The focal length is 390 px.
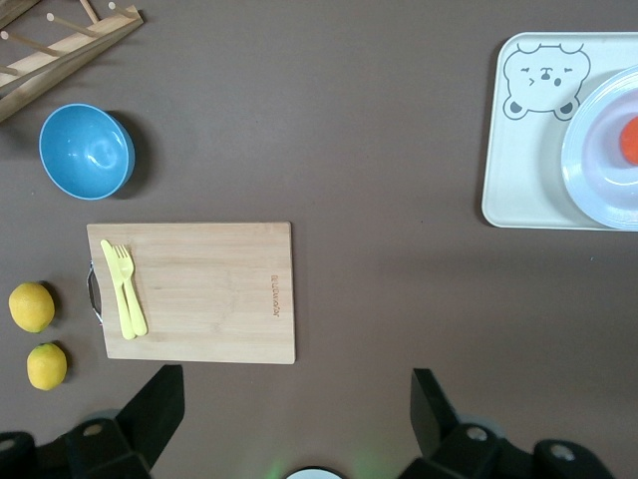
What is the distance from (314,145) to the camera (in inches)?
22.68

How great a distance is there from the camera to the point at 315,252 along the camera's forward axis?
61.2cm

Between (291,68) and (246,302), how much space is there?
36.3 centimetres

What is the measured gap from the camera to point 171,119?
58.2cm

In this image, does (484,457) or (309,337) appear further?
(309,337)

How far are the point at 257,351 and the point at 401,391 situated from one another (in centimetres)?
25.2

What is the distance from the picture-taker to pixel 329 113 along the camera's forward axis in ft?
1.852

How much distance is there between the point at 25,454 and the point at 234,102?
0.543m

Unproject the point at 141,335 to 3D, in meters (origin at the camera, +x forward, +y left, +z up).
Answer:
(0.646, 0.304, -0.155)

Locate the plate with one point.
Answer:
[588,169]

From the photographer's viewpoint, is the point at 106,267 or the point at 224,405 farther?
the point at 224,405

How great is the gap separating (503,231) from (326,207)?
272 mm

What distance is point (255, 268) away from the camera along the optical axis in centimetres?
61.1

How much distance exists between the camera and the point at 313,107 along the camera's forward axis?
0.564 m

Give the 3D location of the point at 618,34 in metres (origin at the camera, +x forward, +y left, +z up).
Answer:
(0.515, -0.397, 0.280)

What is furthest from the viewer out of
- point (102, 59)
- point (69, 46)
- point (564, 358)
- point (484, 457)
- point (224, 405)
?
point (224, 405)

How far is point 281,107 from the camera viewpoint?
0.567 meters

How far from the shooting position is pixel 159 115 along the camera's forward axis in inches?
22.92
